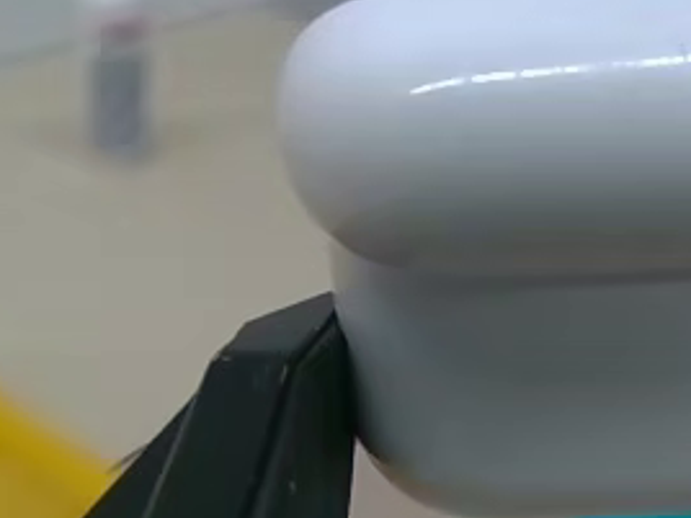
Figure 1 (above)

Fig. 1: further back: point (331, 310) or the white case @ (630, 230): point (331, 310)
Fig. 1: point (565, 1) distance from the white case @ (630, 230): 1.9 cm
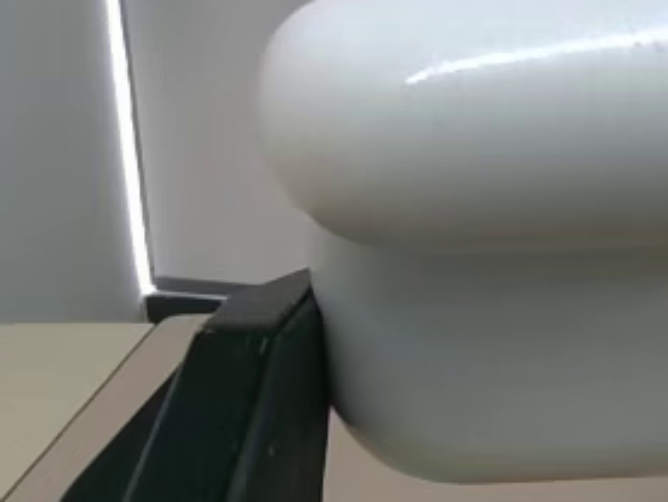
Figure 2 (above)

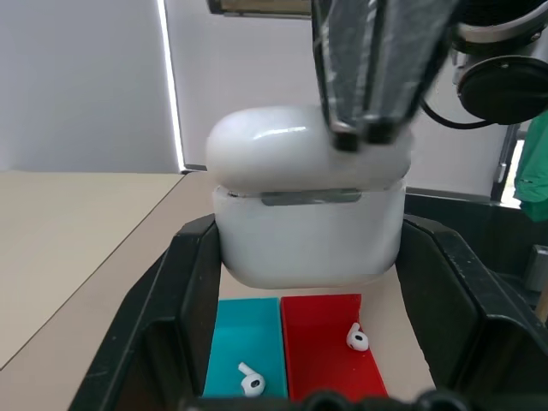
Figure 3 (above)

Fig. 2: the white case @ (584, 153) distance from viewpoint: 7.0 cm
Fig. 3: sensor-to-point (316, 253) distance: 8.6 cm
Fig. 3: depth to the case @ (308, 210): 8.2 cm
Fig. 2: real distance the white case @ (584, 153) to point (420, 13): 1.7 cm
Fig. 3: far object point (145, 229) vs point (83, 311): point (145, 229)
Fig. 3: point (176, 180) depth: 73.3 cm
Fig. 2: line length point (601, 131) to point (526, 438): 3.5 cm
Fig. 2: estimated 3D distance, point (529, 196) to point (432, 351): 2.2 cm
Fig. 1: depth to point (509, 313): 8.3 cm
